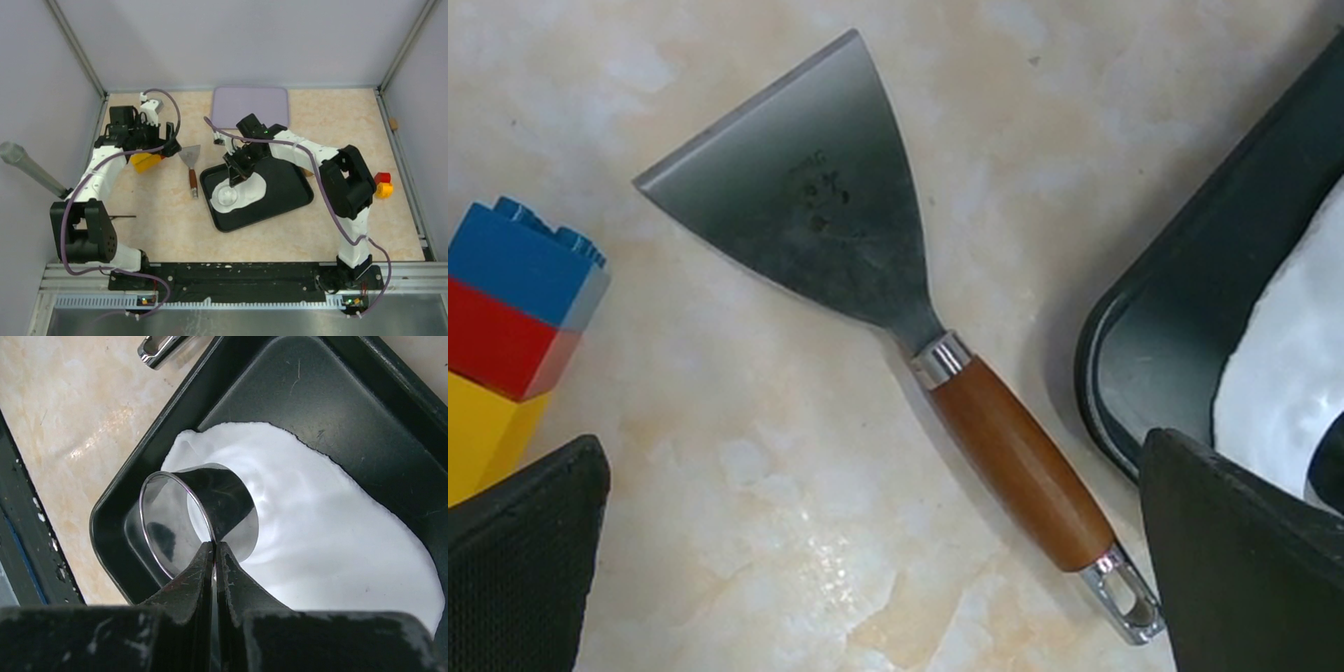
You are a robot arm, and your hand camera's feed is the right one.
> How much approach distance remains between the fingertips and the wooden handle @ (1024, 465)? Answer in a sentence.
The gripper's remaining advance to be level with the wooden handle @ (1024, 465) is 2.7 in.
> From the jaws, how far left or right is the wooden handle @ (1024, 465)? Answer in a sentence.
The TCP must translate sideways to align with the wooden handle @ (1024, 465), by 1.8 in to the right.
